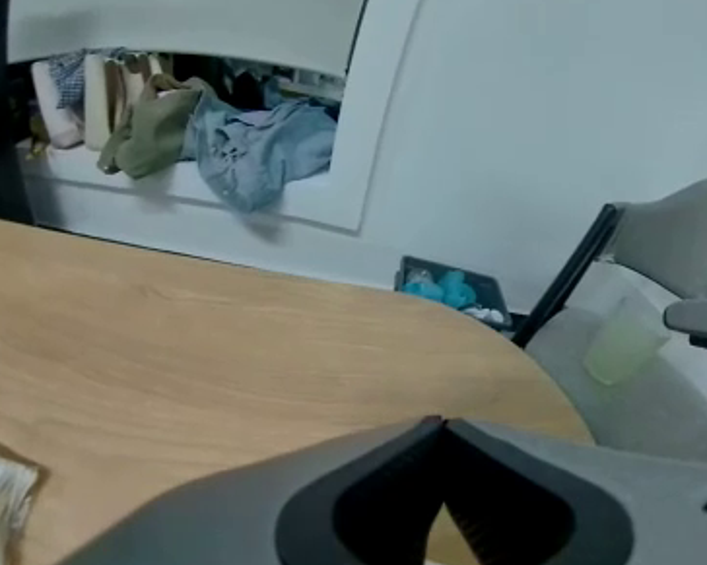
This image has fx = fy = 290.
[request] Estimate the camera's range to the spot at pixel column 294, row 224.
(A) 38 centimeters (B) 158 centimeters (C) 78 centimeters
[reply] C
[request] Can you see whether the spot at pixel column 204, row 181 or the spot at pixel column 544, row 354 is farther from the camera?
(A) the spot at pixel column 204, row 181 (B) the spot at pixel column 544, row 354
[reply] A
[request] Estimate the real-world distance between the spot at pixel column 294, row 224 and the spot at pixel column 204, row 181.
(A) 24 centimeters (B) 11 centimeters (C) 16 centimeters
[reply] A
